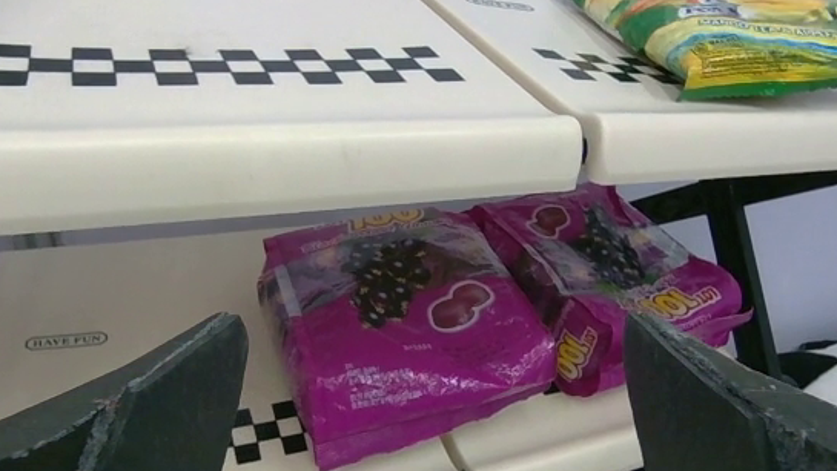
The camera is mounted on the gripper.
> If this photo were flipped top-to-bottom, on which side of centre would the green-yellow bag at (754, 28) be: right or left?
right
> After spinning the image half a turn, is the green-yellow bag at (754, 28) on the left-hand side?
yes
